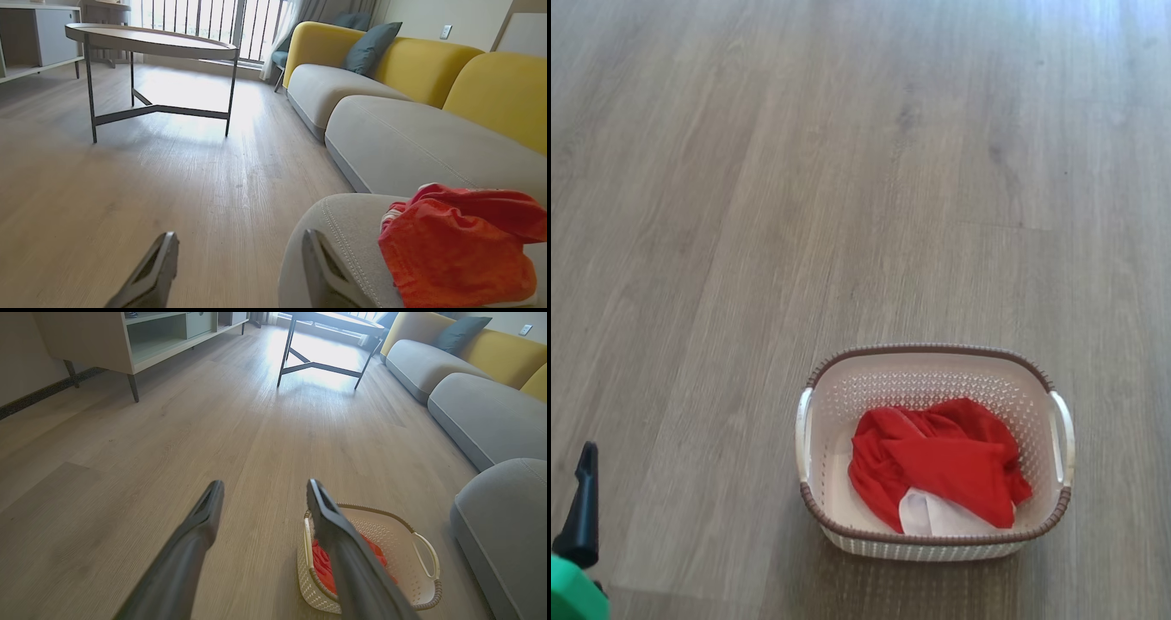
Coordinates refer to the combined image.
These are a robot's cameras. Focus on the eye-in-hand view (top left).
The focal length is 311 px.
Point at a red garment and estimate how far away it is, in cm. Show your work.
Position in the image: (458, 254)
Edge pixels: (461, 188), (470, 306)
Apparent size = √((470 − 461)² + (306 − 188)²) = 118 px
Physical size ≈ 11.3 cm
Depth = focal length × physical size / apparent size = 311 × 11.3 / 118 = 29.8 cm
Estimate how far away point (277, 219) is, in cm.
107.6
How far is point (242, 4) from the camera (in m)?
3.51
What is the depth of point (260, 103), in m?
2.59
